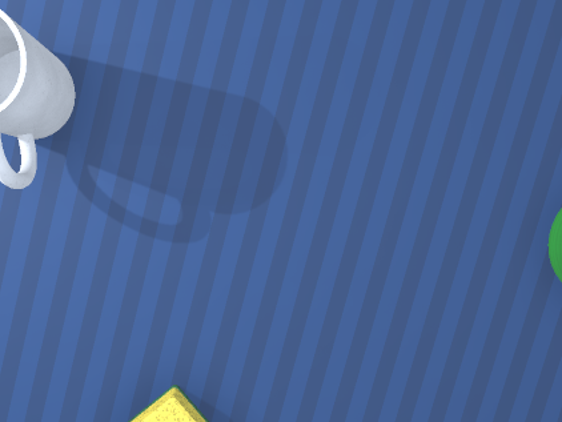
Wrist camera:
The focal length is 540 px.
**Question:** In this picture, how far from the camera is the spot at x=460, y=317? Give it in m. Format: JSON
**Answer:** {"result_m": 0.426}

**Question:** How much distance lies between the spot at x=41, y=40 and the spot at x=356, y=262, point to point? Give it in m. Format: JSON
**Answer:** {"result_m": 0.281}

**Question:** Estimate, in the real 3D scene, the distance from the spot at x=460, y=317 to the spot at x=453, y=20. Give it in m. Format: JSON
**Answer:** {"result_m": 0.222}

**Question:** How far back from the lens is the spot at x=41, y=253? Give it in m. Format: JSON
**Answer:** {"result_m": 0.384}

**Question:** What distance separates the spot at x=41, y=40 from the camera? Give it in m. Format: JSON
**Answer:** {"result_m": 0.380}

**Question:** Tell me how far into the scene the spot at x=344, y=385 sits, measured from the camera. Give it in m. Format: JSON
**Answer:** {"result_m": 0.416}

